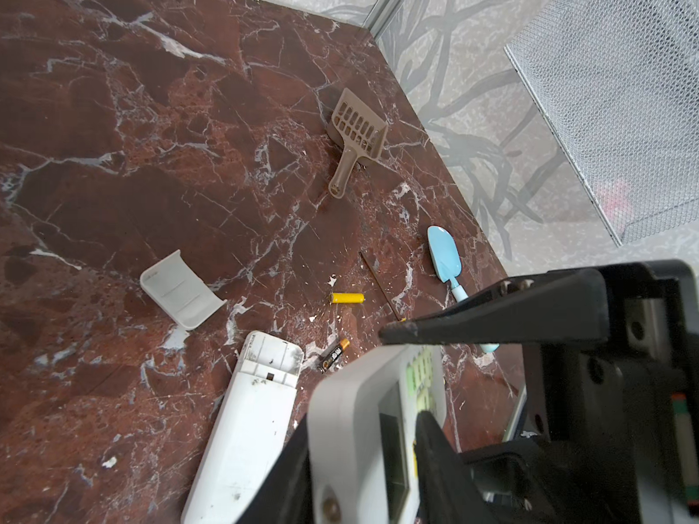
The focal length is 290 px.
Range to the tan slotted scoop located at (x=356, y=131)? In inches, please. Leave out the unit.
17.7

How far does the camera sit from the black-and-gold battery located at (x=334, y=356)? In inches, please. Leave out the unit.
11.8

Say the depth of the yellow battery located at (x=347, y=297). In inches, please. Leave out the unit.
13.2

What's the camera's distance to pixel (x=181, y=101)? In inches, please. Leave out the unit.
12.4

